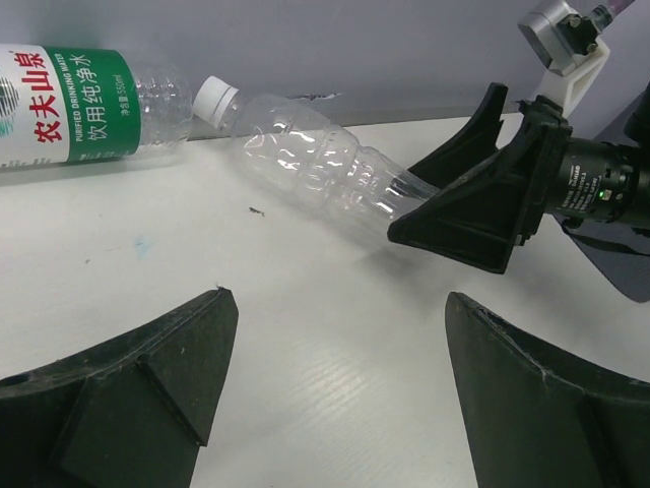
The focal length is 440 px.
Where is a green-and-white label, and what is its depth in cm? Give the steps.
Pixel: (30, 104)
Opposite edges: (28, 46), (28, 165)
Span in the image = 165 - 46 = 119 px
True span: about 6.0 cm
Distance = focal length * true span / span in the image = 440 * 6.0 / 119 = 22.2 cm
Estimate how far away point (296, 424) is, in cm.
25.3
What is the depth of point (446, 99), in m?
0.588
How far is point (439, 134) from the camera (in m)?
0.524
